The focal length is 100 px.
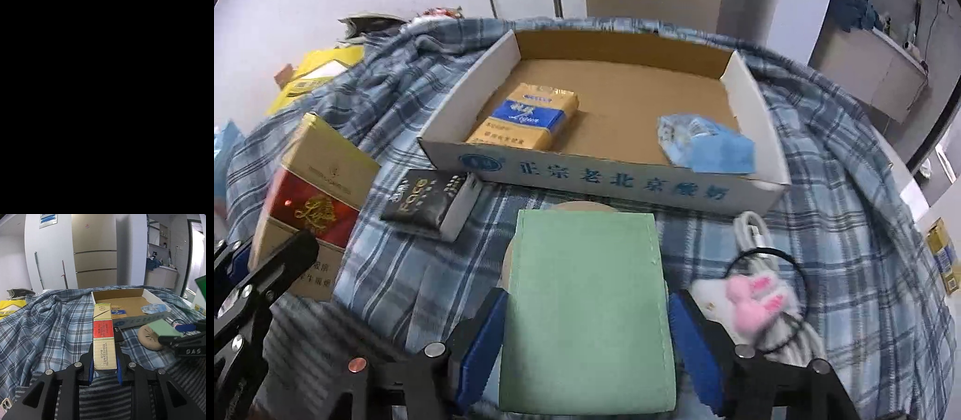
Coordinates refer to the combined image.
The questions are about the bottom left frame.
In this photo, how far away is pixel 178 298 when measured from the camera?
349 millimetres

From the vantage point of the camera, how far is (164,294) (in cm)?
41.3

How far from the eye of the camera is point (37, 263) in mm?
1201

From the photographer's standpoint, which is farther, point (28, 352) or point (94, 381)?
point (28, 352)

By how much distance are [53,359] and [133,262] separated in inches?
56.36

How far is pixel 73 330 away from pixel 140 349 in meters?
0.18

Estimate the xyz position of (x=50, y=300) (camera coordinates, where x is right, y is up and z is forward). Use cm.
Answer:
(-20.8, 6.7, 34.5)

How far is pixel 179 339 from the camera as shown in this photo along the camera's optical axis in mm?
111

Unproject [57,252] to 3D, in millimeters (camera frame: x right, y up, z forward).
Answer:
(-750, 1072, 1212)

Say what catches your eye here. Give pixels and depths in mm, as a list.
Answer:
- round tan cushion (148, 339): 204 mm

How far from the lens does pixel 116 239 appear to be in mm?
905

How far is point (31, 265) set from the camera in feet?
3.91

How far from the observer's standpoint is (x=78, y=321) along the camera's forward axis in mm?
294

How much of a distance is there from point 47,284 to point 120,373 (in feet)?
6.11

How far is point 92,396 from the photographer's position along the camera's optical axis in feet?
0.32

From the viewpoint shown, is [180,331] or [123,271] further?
[123,271]

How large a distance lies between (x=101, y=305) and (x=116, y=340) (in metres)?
0.10

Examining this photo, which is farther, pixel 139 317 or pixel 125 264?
pixel 125 264
